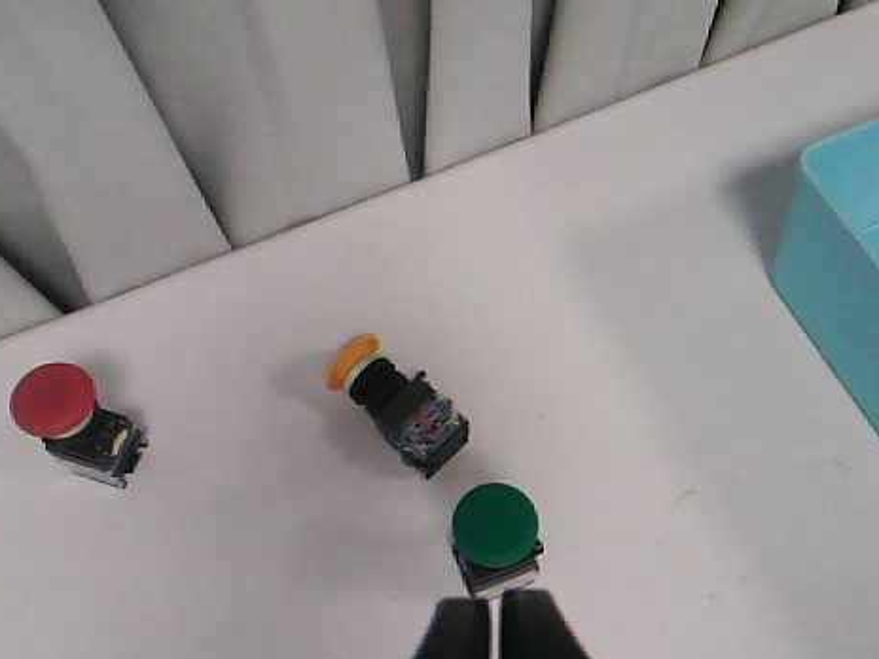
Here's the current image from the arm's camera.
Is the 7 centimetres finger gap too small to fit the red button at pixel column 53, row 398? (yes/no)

No

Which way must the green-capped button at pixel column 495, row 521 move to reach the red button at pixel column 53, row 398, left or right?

Left

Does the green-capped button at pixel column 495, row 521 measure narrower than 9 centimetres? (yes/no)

Yes

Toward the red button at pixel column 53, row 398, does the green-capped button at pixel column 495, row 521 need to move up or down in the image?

Up

